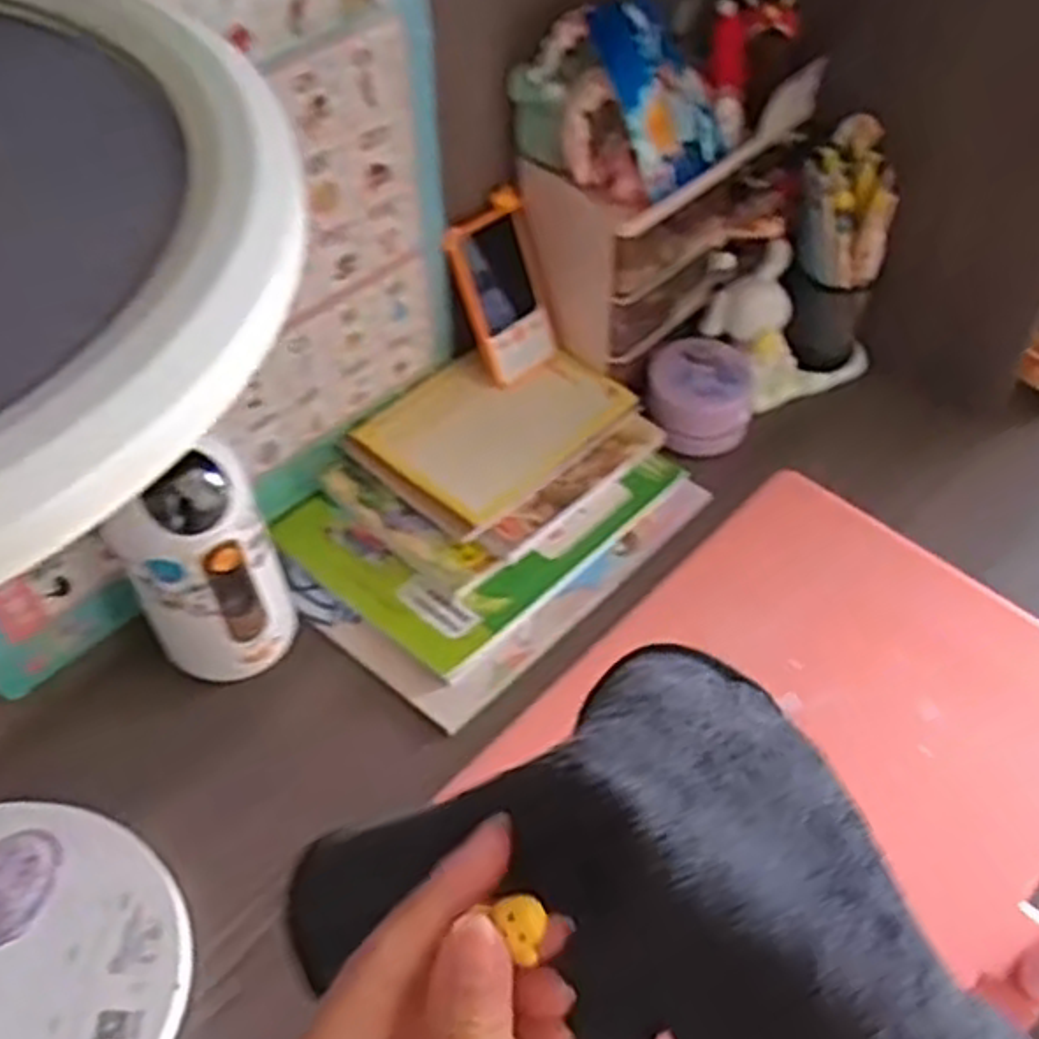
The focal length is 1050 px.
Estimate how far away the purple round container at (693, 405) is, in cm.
83.2
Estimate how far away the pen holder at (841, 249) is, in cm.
82.3
